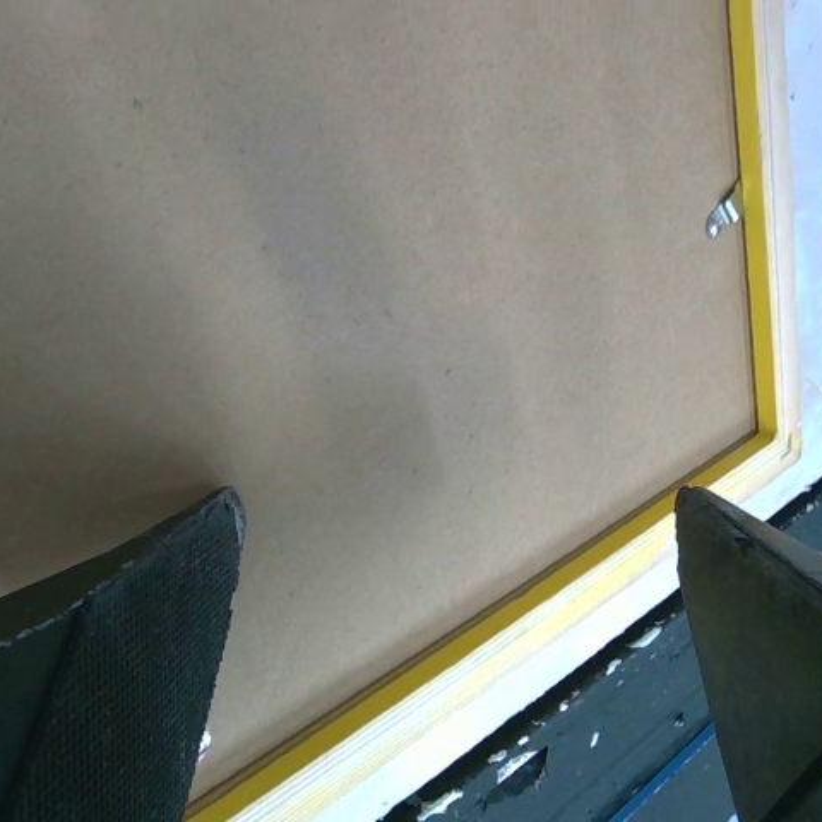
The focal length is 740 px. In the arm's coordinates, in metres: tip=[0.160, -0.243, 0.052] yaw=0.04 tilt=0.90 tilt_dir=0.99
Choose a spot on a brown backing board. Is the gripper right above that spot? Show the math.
Brown backing board: pixel (235, 257)
Going straight down, the gripper lands at: (366, 467)
Offset right in the picture ≈ -0.032 m
Offset up in the picture ≈ 0.049 m
Picture right, in the arm's axes = (cos(yaw), sin(yaw)) = (cos(0.04), sin(0.04)) = (0.999, 0.040)
Picture up, in the arm's axes = (-sin(yaw), cos(yaw)) = (-0.040, 0.999)
Move = offset right × picture right + offset up × picture up = -0.032 × (0.999, 0.040) + 0.049 × (-0.040, 0.999) = (-0.034, 0.048) m
Target = tip + move = (0.160, -0.243) + (-0.034, 0.048) = (0.126, -0.195) m
Distance to move = √((-0.034)² + 0.048²) = 0.059 m
Lined up (within 0.02 m)? 0.059 ≥ 0.02, so no
